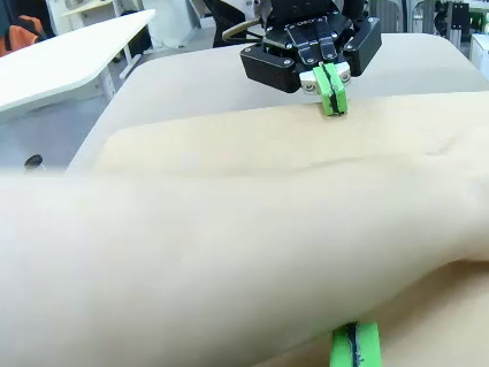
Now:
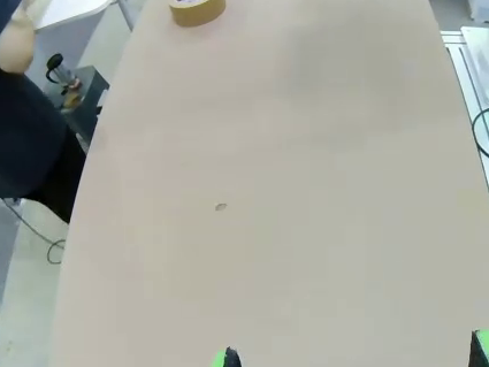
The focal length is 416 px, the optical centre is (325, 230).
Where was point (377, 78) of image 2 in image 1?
hidden
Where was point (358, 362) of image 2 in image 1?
out of view
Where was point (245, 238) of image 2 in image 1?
hidden
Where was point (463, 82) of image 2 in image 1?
out of view
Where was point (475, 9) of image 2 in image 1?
hidden
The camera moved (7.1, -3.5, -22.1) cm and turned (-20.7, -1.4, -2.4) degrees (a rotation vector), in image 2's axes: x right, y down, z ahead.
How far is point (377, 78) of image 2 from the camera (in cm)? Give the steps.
In image 1: hidden, so can't triangulate
Depth by eye ≈ 62.2 cm
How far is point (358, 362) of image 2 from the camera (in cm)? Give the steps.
In image 1: out of view, so can't triangulate
Depth by eye ≈ 44.7 cm
